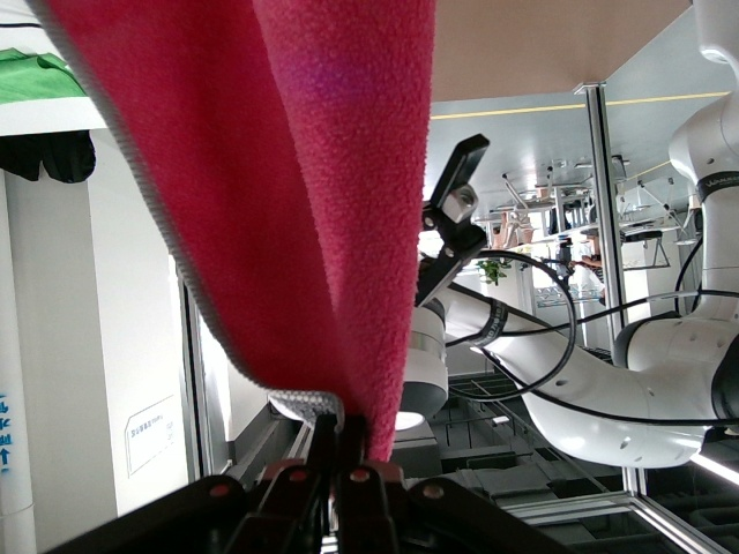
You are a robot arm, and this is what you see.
depth of the towel at pixel (289, 173)
[centimeters] Number only.
Answer: 20.2
How far is point (231, 95) from where the picture was taken, in centimeters? Number only.
Answer: 19.6
which is nearer, point (316, 349) or point (188, 327)
Answer: point (316, 349)
Who's farther from the camera here, point (461, 28) or point (491, 65)?
Answer: point (491, 65)
